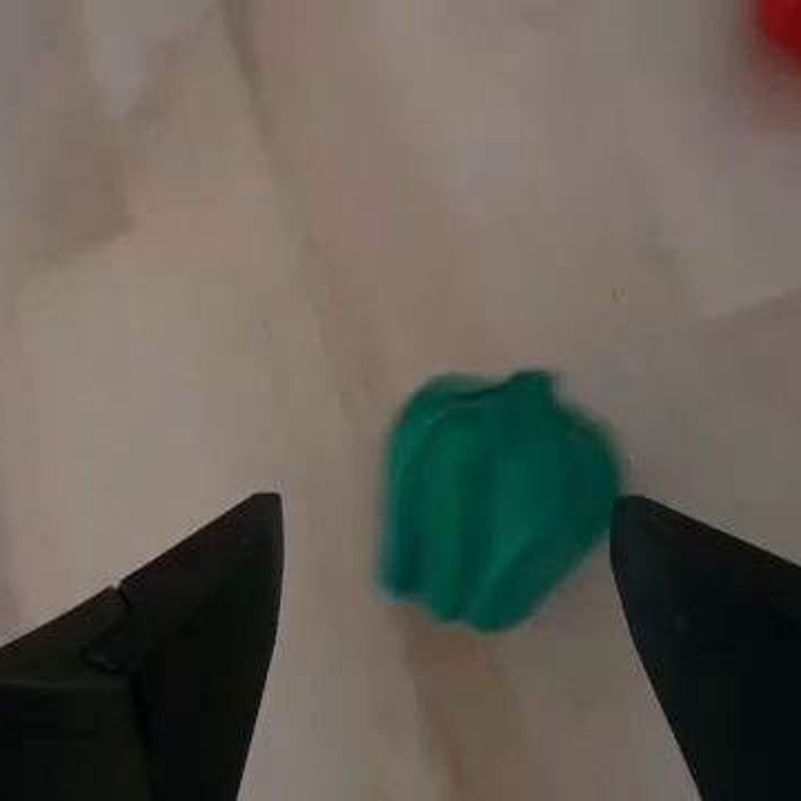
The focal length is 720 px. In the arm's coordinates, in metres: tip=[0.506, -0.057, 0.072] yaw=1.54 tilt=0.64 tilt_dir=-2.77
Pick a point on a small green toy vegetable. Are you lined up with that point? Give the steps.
Small green toy vegetable: at (495, 495)
Spot straight below the gripper: (483, 541)
Error right in the image ≈ 0.003 m
Error up in the image ≈ 0.009 m
Image right, in the arm's axes = (cos(yaw), sin(yaw)) = (cos(1.54), sin(1.54)) = (0.031, 1.000)
Image up, in the arm's axes = (-sin(yaw), cos(yaw)) = (-1.000, 0.031)
Move = error right * image right + error up * image up = 0.003 * (0.031, 1.000) + 0.009 * (-1.000, 0.031) = (-0.009, 0.003) m
Goal = tip + move = (0.506, -0.057) + (-0.009, 0.003) = (0.497, -0.054) m
Length of the move = sqrt((-0.009)^2 + 0.003^2) = 0.009 m
Lined up (within 0.02 m)? 0.009 < 0.02, so yes
